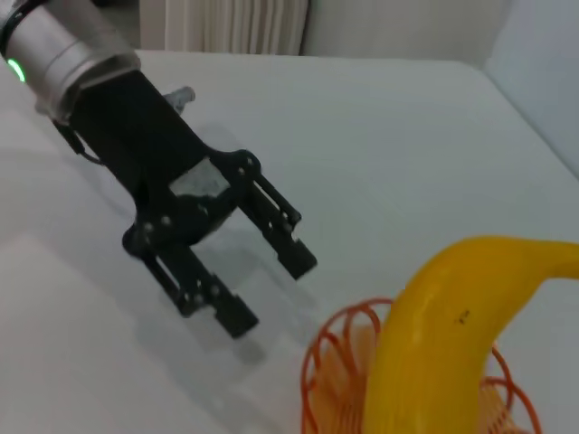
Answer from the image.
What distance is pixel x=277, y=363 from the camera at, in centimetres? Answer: 32.5 cm
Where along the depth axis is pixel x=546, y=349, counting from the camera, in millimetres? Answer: 367 mm
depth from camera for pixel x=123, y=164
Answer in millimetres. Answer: 290 mm
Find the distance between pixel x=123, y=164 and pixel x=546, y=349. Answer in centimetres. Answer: 29.2 cm
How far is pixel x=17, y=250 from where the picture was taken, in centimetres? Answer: 35.4 cm
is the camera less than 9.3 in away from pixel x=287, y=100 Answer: no
